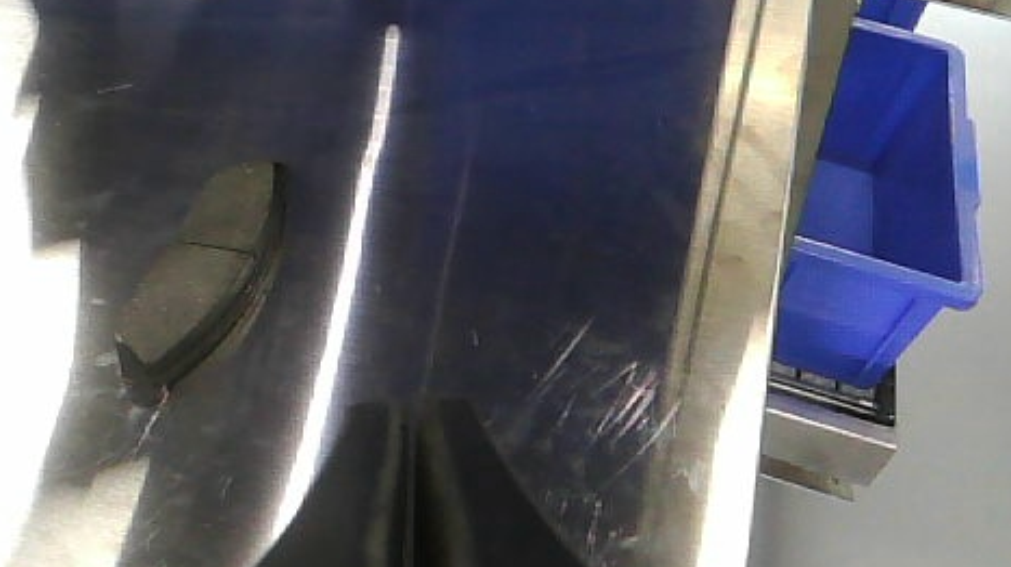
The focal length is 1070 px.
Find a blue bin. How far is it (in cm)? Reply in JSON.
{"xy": [901, 245], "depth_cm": 110.7}
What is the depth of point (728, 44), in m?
0.491
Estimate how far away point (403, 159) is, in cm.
45.0
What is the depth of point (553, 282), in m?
0.396
